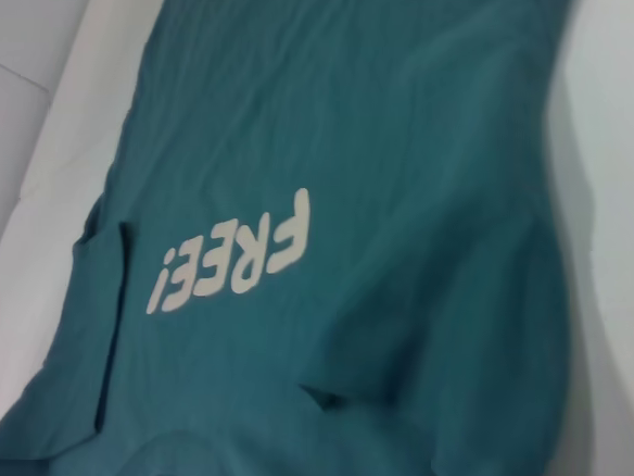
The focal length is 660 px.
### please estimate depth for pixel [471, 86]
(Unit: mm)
approximately 295 millimetres

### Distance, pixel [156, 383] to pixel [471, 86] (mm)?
approximately 264 millimetres

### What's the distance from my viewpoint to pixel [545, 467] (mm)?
approximately 217 millimetres

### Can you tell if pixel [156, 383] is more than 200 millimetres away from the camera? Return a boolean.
true

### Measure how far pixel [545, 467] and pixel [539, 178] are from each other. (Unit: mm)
approximately 110 millimetres

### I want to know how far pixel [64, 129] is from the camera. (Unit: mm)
approximately 923 millimetres

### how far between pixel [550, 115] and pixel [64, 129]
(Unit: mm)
approximately 792 millimetres

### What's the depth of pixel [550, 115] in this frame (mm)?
approximately 275 millimetres

